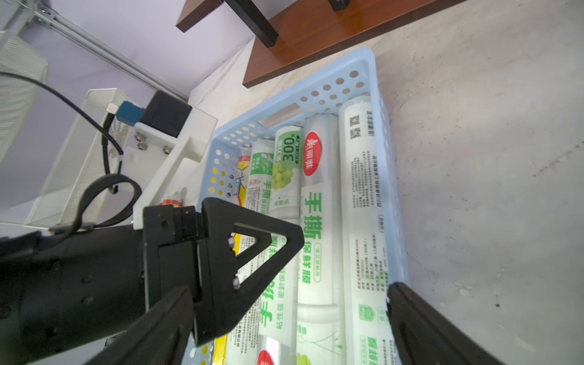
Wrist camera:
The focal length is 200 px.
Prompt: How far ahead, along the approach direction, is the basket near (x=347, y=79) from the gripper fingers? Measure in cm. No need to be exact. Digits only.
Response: 17

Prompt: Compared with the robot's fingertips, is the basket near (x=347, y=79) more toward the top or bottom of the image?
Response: top

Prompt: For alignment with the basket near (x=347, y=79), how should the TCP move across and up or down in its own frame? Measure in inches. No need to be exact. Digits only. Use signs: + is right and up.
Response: (2, 3)

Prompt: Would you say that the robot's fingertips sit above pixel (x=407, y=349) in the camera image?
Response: yes

